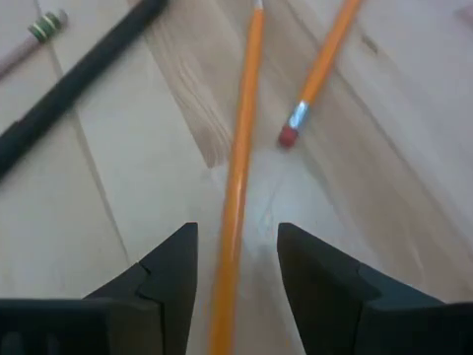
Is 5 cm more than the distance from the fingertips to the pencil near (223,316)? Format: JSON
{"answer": true}
